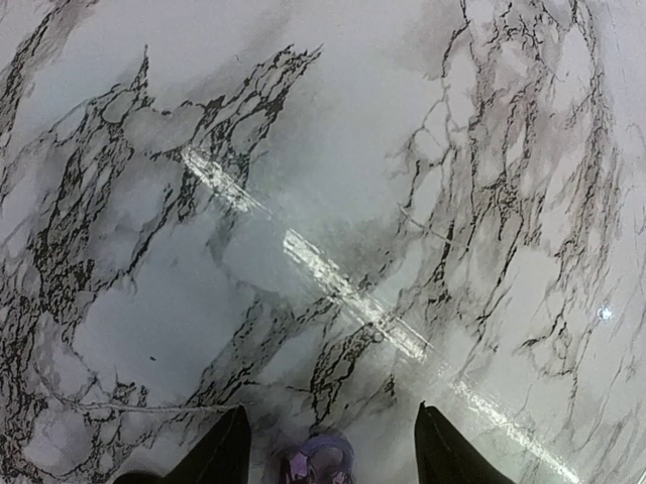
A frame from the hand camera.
the spot at (70,84) vs the spot at (555,358) closest: the spot at (70,84)
greater camera distance (the spot at (574,80), the spot at (210,425)): the spot at (574,80)
the spot at (271,125) depth: 97 mm
depth reading for the spot at (157,416): 90 mm
distance between the spot at (343,175) and the spot at (574,80): 138 mm
